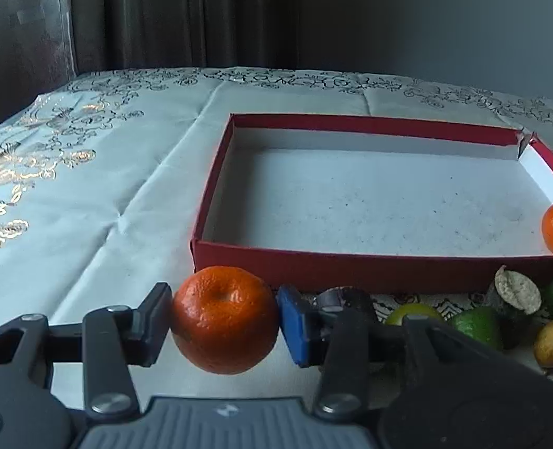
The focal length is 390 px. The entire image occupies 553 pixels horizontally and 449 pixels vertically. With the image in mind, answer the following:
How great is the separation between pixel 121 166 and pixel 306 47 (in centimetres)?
112.8

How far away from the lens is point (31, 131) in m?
0.415

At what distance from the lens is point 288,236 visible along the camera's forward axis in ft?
0.878

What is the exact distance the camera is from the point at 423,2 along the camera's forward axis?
1.005 meters

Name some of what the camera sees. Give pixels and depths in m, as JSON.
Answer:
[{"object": "large orange", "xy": [225, 319], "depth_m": 0.122}, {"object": "shallow red box", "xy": [343, 271], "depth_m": 0.213}, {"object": "floral tablecloth", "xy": [112, 179], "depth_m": 0.322}]

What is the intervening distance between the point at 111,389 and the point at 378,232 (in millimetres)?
235

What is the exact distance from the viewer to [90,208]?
0.939 ft

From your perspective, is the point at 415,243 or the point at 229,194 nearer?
the point at 415,243

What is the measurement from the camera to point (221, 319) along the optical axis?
121mm

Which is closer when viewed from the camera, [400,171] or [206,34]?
[400,171]

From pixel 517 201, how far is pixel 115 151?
0.395 meters

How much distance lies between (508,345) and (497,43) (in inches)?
43.97

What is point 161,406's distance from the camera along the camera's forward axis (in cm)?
6.1

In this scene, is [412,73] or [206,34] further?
[412,73]

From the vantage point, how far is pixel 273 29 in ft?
3.913

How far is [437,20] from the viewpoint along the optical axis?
101.5cm

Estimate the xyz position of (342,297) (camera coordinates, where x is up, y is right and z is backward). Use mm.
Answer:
(-35, 32, -186)

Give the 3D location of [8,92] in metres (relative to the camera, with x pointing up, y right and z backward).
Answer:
(0.280, -0.572, -0.663)
